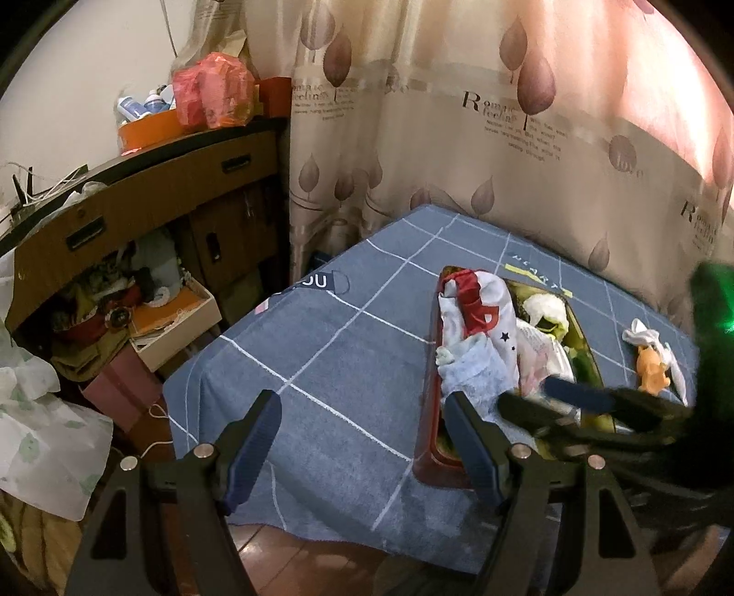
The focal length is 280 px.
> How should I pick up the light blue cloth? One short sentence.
Pinch a loose fold from above and lift slowly so it doesn't drag the other cloths out.
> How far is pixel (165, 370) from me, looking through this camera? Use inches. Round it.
About 27 inches
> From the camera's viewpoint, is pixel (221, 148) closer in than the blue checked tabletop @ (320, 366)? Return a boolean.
False
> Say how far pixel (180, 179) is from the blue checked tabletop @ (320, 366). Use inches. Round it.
About 22 inches
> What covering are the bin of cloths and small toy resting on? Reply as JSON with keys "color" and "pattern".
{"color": "blue", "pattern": "white grid lines"}
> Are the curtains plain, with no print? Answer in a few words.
No, they're printed.
